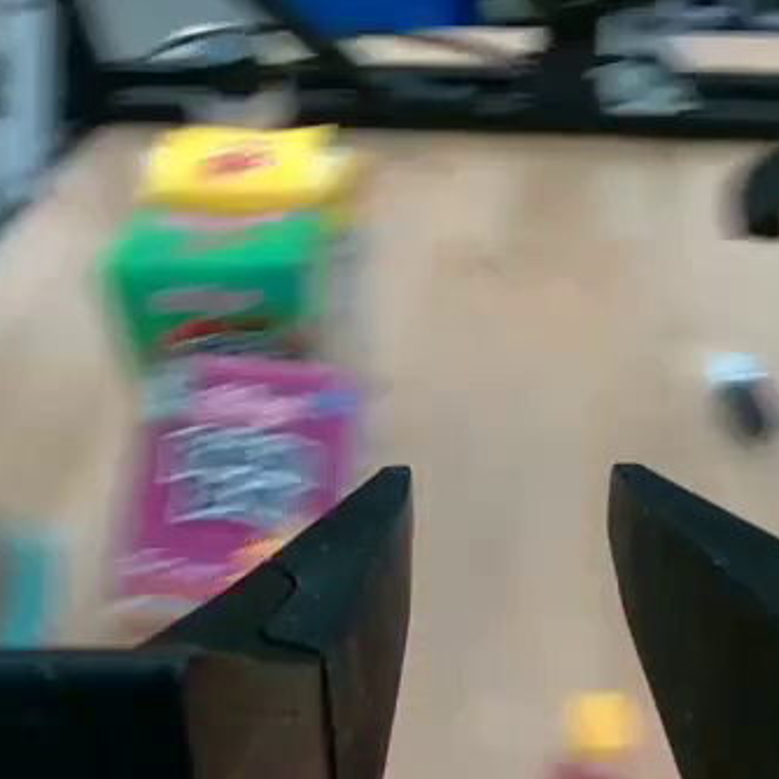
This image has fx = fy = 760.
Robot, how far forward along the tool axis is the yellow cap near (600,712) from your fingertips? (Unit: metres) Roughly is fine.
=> 0.06 metres forward.
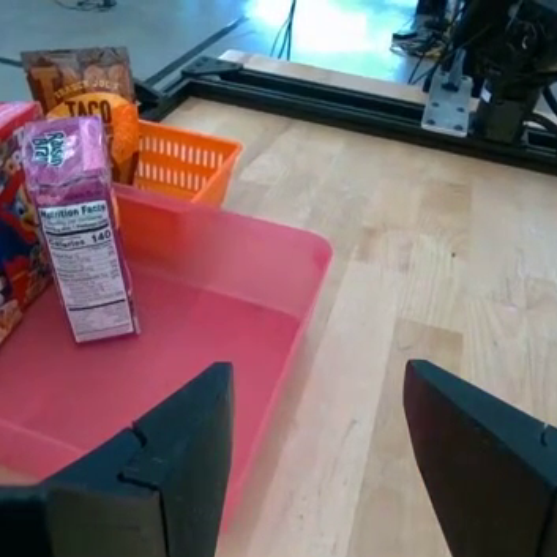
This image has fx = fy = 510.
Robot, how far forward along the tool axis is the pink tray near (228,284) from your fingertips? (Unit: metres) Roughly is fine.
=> 0.26 metres forward.
